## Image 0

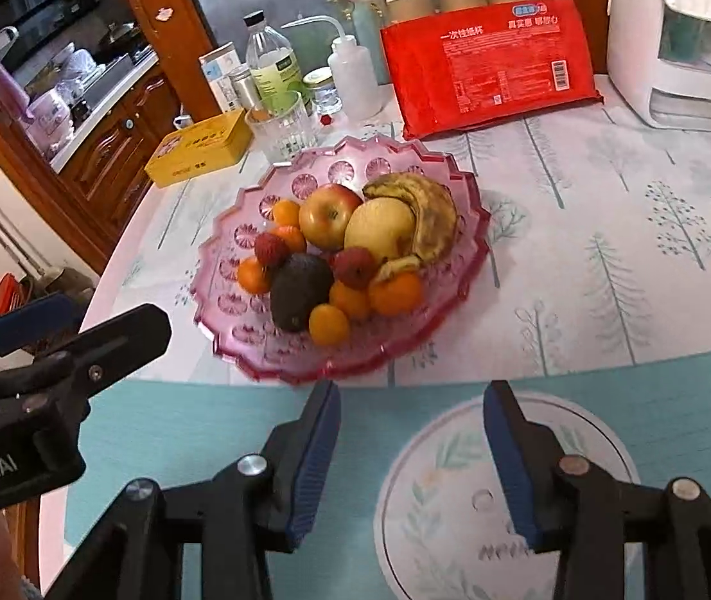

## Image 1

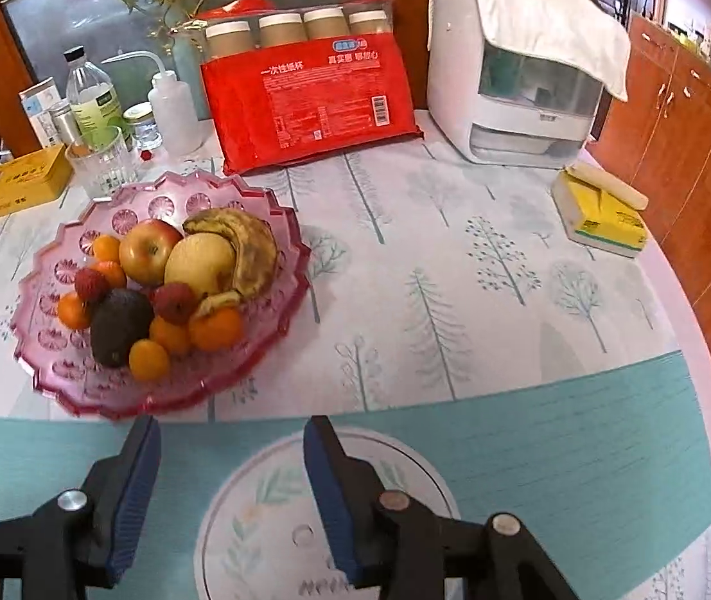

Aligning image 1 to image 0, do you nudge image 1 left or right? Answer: Right
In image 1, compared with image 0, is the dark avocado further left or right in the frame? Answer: Left
